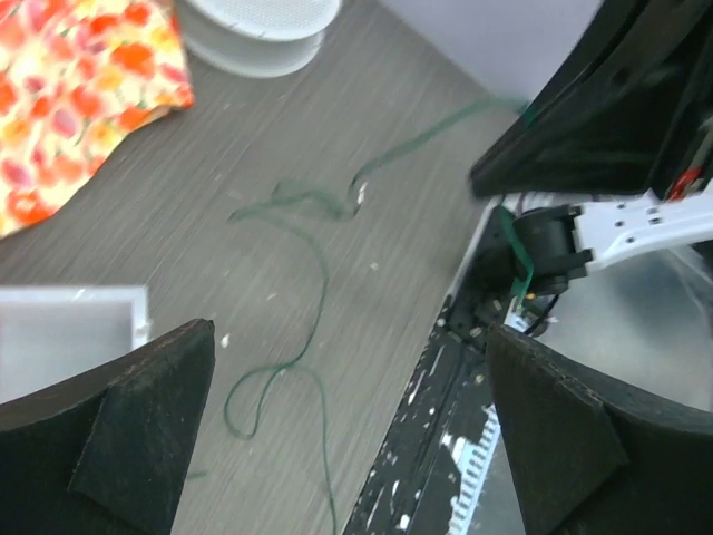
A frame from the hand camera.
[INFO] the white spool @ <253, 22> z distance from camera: 49.7 cm
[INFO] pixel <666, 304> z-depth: 74.3 cm
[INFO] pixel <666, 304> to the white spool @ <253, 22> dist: 71.1 cm
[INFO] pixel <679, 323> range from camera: 74.4 cm
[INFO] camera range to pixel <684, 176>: 20.2 cm
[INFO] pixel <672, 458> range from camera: 6.1 cm
